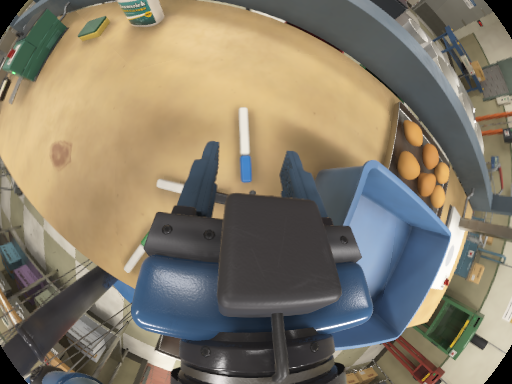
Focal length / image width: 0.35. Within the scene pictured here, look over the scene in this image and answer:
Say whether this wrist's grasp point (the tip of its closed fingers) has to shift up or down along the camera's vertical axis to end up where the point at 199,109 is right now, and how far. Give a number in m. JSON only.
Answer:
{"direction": "up", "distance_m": 0.117}

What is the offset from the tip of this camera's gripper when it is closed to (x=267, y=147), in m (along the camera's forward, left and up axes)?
(0.150, -0.024, 0.048)

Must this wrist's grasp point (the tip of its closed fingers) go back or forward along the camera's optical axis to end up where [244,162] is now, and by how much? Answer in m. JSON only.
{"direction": "forward", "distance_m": 0.129}

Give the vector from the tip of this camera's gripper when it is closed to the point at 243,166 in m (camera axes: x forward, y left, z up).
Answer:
(0.129, 0.016, 0.012)

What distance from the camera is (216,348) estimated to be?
3.6cm

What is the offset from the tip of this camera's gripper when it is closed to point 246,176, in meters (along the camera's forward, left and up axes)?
(0.131, 0.011, -0.004)

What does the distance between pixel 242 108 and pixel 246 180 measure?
0.122 meters

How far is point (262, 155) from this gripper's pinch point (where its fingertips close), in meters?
0.154

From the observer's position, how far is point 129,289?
0.860 meters

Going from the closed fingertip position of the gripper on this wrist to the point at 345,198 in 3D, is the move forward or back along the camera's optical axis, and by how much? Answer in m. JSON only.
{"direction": "forward", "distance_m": 0.050}

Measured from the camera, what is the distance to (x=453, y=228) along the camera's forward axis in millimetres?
403

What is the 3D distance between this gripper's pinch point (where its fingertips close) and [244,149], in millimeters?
136

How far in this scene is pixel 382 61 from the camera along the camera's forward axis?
271mm

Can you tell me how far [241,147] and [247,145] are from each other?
10mm

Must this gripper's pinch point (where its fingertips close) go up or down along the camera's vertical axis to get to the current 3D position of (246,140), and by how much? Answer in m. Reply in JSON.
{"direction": "up", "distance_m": 0.055}

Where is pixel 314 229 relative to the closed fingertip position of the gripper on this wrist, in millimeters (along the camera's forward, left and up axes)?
(-105, -21, -40)

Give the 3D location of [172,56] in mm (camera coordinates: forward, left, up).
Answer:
(267, 171, 278)

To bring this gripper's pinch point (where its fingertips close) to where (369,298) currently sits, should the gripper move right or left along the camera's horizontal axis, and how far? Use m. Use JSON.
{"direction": "right", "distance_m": 0.051}

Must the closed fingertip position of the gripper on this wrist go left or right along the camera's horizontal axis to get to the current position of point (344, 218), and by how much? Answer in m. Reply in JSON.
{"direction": "right", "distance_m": 0.103}
